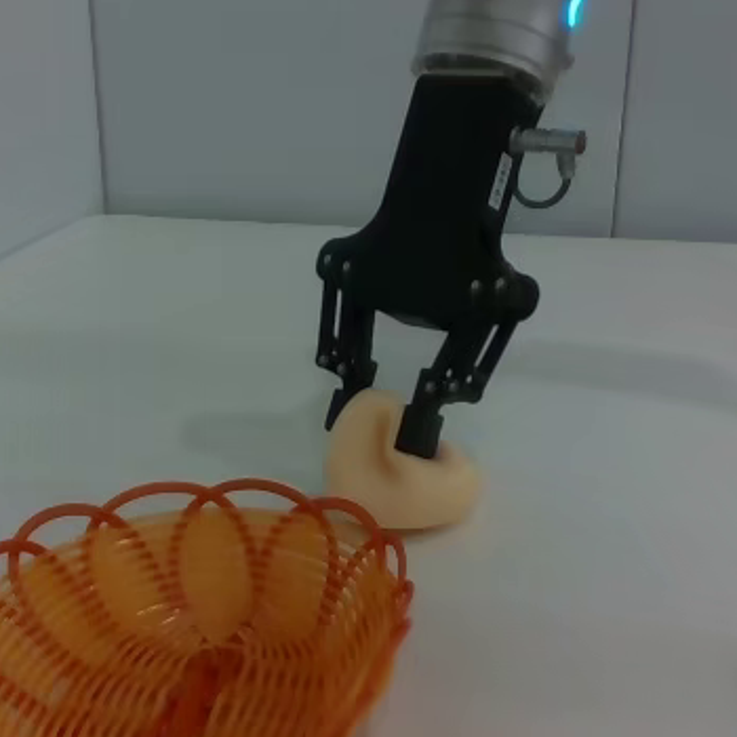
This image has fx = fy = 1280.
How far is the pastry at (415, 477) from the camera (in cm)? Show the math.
Physical size ~ 6.5 cm
Endpoints: (333, 425), (470, 513)
Size in the image = sqrt((470 - 333)**2 + (513 - 425)**2) = 163 px
Depth = focal length * physical size / size in the image = 1280 * 6.5 / 163 = 51.0 cm
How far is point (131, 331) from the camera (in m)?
0.736
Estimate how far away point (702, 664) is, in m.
0.415
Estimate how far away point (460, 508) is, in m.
0.502
